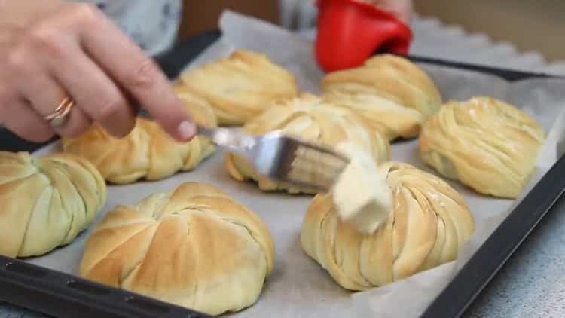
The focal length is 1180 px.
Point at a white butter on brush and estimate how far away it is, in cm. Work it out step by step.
Location: (361, 191)
Edges: (350, 144), (370, 232)
Size in the image = √((370 − 350)² + (232 − 144)²) = 90 px
Actual size ≈ 4.5 cm
Distance = focal length × actual size / size in the image = 1180 × 4.5 / 90 = 59.0 cm
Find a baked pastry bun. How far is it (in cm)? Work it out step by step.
Location: (183, 250)
Edges: (85, 244), (273, 256)
Size in the image = √((273 − 85)² + (256 − 244)²) = 188 px
Actual size ≈ 9.8 cm
Distance = focal length × actual size / size in the image = 1180 × 9.8 / 188 = 61.5 cm
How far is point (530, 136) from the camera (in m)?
0.749
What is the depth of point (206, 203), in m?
0.643
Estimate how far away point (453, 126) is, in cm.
76.5
